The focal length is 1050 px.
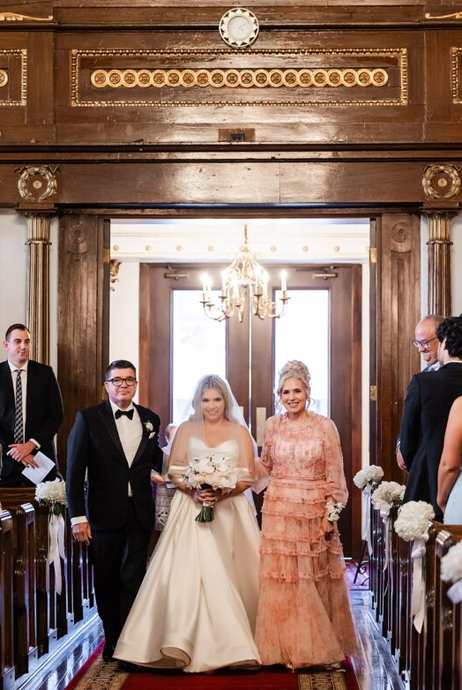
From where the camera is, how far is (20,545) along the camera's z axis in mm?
6047

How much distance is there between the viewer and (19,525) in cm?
606

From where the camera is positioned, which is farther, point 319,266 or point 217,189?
point 319,266

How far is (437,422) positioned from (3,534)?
2.62 meters

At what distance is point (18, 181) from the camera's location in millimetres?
8689

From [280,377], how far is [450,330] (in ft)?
3.85

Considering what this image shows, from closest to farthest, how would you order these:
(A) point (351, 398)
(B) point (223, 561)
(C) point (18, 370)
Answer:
(B) point (223, 561) < (C) point (18, 370) < (A) point (351, 398)

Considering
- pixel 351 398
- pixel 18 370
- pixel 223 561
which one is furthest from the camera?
pixel 351 398

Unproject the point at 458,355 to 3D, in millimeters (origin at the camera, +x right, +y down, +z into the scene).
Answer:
(1336, 59, 6197)

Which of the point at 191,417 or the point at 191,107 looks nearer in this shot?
the point at 191,417

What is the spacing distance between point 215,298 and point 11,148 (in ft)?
10.4

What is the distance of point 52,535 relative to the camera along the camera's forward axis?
22.5 feet

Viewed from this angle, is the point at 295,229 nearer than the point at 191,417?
No

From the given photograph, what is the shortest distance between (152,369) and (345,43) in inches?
193

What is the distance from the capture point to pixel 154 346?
12284 mm

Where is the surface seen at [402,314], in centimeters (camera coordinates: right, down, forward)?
(144, -26, 881)

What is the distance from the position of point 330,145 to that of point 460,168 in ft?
3.59

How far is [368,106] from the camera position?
28.5 feet

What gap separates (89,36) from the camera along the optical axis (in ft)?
28.5

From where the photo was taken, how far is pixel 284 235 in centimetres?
1213

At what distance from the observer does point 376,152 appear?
8657 mm

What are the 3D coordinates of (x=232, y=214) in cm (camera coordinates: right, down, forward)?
(1, -111, 891)

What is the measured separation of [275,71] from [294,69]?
0.16 meters
